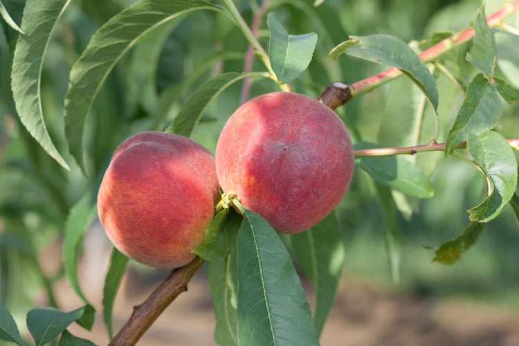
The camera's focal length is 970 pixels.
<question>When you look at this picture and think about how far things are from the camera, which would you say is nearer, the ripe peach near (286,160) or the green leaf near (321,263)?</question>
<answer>The ripe peach.</answer>
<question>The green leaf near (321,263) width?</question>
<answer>1 inch.</answer>
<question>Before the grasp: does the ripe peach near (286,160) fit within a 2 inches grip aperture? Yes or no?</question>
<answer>No.</answer>
